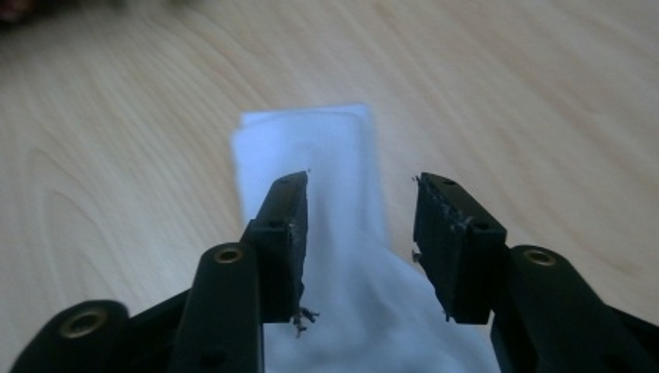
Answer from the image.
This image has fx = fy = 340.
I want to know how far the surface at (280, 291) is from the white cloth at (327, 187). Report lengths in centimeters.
~10.7 cm.
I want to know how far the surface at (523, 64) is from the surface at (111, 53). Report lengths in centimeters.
~26.1 cm.
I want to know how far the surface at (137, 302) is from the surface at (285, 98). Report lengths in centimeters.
~13.2 cm.
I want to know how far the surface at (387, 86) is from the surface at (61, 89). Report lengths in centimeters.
~19.3 cm.
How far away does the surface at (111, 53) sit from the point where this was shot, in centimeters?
~20.7 cm.
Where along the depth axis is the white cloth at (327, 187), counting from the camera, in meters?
~0.179 m.
